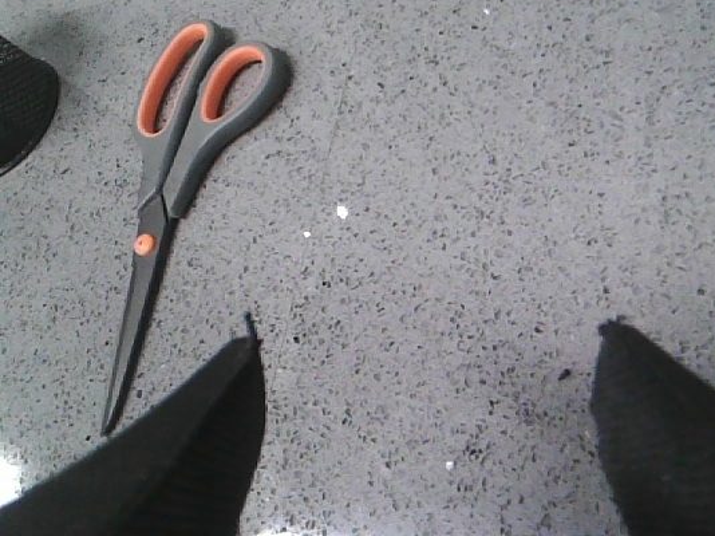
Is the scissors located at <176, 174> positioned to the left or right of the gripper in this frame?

The answer is left.

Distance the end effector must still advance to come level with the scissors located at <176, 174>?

The scissors located at <176, 174> is 7.6 inches ahead.

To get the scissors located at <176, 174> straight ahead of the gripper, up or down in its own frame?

It's down in the gripper's frame.

